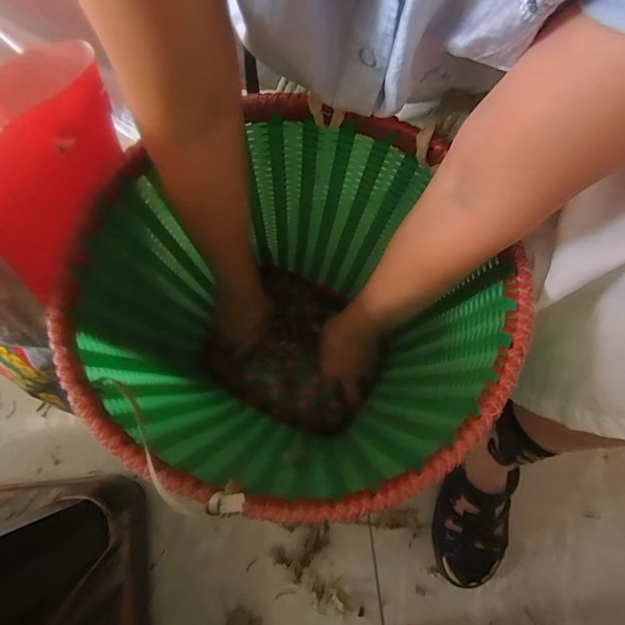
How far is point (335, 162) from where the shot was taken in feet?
1.24

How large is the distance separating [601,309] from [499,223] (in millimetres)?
130

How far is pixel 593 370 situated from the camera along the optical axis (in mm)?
294

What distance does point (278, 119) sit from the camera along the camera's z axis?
1.117ft

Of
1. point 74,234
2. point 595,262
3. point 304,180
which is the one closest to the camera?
point 595,262

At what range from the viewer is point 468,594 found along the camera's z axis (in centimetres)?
53.4

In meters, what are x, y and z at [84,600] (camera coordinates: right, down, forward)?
(-0.259, 0.325, 0.446)

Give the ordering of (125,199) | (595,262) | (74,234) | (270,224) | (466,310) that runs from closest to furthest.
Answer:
(595,262)
(74,234)
(125,199)
(466,310)
(270,224)

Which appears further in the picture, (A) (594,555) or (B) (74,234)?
(A) (594,555)

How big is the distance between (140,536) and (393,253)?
46.6cm

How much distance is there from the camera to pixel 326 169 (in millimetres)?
388

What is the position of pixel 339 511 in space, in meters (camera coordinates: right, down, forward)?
(0.016, 0.124, 0.251)

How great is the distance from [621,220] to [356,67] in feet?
0.60

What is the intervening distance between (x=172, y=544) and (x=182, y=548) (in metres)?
0.01

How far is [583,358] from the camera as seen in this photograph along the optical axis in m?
0.31

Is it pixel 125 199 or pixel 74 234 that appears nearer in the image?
pixel 74 234

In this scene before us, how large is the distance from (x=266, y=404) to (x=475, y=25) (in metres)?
0.48

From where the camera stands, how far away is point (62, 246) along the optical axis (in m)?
0.29

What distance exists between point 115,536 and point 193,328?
25.7 centimetres

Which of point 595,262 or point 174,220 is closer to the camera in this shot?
point 595,262

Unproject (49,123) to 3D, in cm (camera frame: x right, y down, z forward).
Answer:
(-16.7, -12.1, 24.3)

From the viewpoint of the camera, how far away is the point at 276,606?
1.724 ft

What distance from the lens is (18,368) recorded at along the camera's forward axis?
13.69 inches
